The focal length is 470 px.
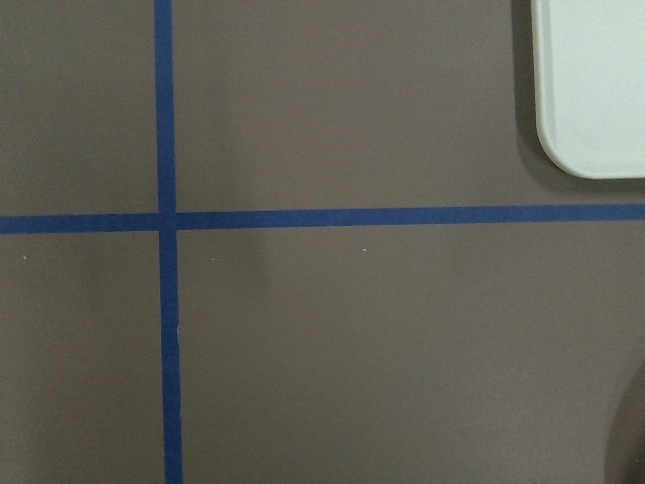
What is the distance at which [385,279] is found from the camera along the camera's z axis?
27.5cm

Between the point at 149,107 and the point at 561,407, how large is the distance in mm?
300

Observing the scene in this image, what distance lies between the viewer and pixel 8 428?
0.260 m

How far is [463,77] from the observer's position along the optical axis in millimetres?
280

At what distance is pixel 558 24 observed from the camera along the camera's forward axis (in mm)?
283

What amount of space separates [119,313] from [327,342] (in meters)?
0.119

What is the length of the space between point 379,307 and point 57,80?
0.226 metres

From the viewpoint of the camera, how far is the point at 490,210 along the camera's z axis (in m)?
0.280

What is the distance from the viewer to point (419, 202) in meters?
0.278

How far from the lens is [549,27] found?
0.927 feet

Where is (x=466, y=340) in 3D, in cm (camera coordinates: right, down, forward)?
(8.5, 5.6, 27.7)

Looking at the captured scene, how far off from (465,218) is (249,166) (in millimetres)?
131

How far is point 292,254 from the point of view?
272 millimetres

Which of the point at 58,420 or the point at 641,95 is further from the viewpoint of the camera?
the point at 641,95

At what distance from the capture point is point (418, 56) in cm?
27.9

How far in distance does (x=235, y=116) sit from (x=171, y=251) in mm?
86

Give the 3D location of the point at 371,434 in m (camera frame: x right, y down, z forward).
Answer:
(0.028, 0.110, 0.272)

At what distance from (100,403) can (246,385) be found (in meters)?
0.082

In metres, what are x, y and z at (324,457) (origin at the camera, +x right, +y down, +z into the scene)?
(0.001, 0.122, 0.270)
